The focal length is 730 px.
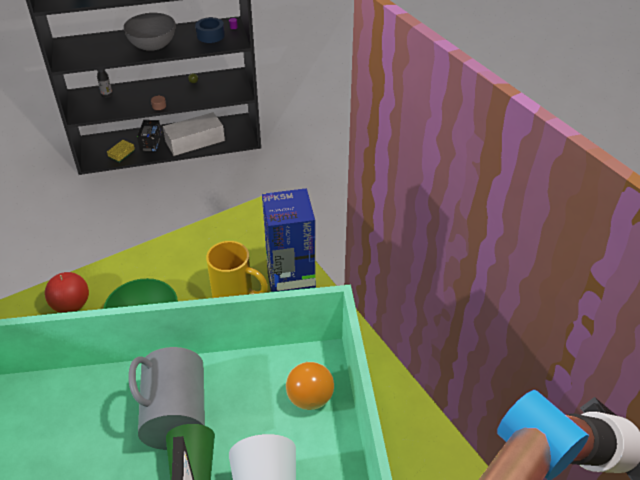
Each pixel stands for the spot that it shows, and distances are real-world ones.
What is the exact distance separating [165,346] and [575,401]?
0.653 metres

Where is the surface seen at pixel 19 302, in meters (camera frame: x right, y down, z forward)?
(-0.512, 0.107, 1.251)

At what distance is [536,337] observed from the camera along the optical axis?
118.9 cm

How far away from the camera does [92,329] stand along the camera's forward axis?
109.6cm

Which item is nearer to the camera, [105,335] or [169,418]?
[169,418]

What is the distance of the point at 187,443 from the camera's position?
0.988 m

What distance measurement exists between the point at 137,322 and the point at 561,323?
2.106 ft

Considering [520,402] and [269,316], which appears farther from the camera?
[269,316]

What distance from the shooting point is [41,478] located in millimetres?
1022

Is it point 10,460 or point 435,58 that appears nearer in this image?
point 10,460

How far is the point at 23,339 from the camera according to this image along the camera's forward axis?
3.582 feet

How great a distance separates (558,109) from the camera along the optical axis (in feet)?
10.619

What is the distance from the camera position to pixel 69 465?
103.6cm

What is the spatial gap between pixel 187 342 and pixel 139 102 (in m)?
1.910

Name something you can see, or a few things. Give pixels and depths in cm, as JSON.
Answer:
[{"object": "box", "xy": [289, 240], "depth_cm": 113.7}]

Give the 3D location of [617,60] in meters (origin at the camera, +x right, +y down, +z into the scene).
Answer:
(1.428, -0.862, 3.522)

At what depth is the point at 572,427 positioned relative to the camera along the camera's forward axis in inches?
26.27

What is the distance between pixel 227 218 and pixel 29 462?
55.8cm
